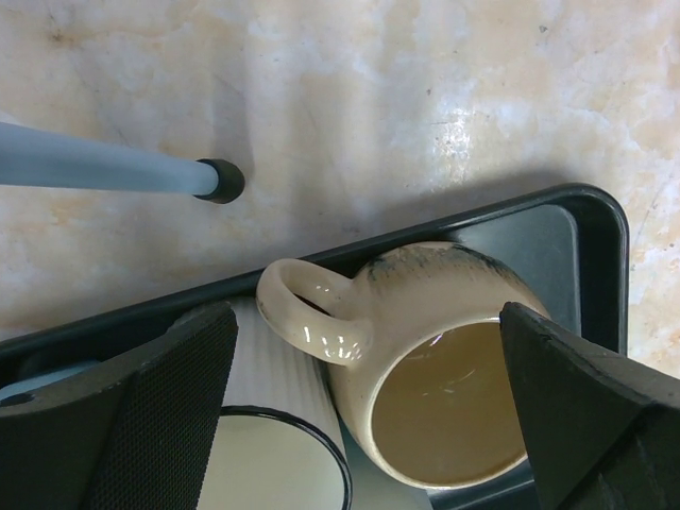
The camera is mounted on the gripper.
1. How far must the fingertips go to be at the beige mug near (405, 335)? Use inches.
0.9 inches.
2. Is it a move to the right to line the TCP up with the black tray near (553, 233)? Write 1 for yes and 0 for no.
1
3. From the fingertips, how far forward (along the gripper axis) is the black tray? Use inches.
3.8 inches.
